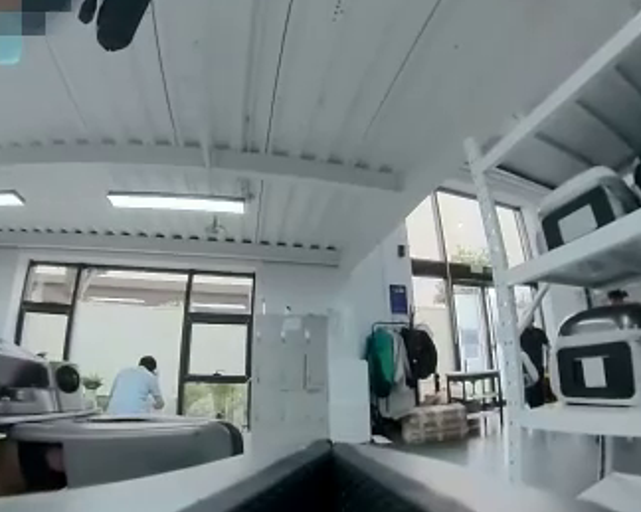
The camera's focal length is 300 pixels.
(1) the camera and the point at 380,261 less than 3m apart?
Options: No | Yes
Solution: No
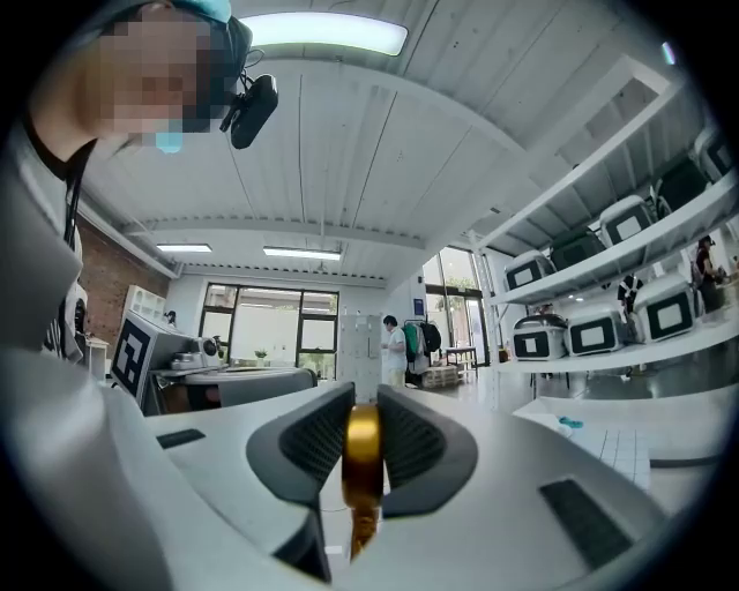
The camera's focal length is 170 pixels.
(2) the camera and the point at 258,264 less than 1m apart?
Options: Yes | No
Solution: No
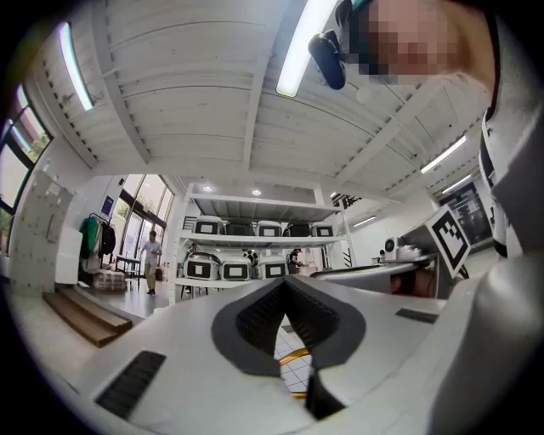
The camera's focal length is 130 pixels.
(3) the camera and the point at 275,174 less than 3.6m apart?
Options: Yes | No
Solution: Yes
